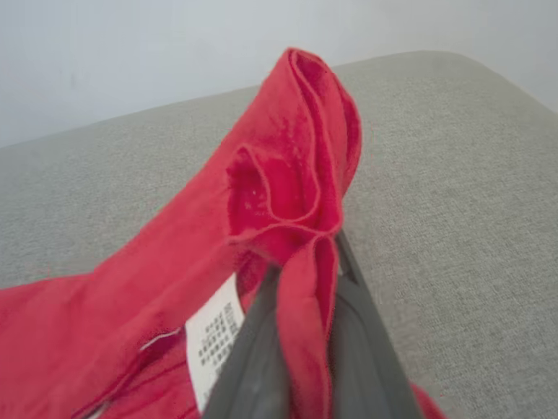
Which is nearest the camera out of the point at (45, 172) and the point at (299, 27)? point at (45, 172)
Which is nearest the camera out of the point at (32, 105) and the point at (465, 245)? point at (465, 245)
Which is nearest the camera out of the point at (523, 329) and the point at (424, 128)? point at (523, 329)
